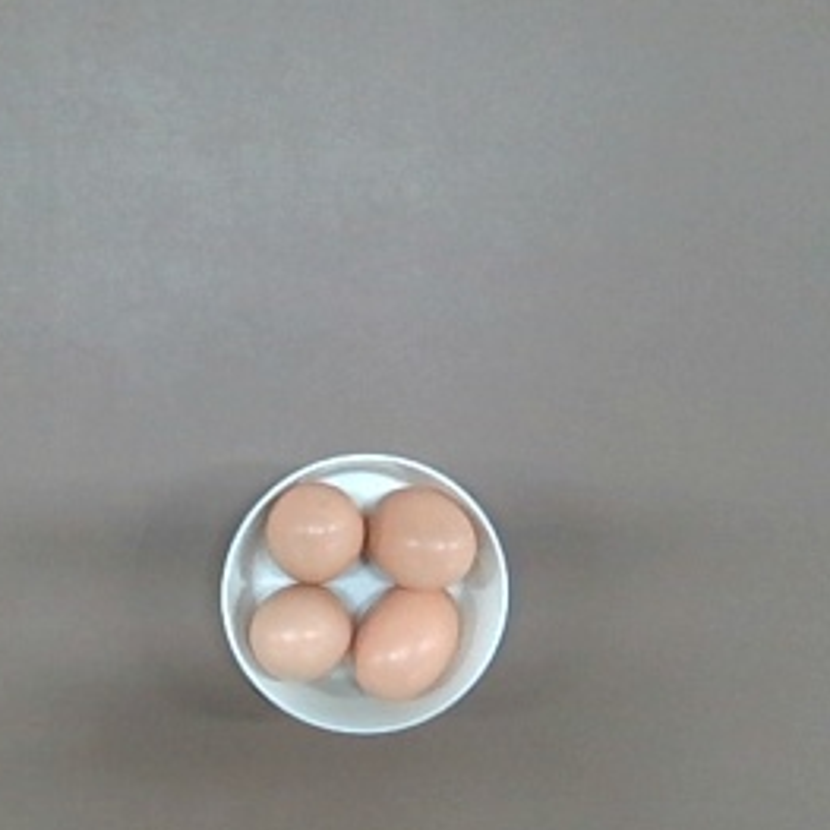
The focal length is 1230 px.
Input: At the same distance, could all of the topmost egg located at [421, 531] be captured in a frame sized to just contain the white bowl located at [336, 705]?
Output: yes
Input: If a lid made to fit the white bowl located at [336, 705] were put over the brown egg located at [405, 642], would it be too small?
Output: no
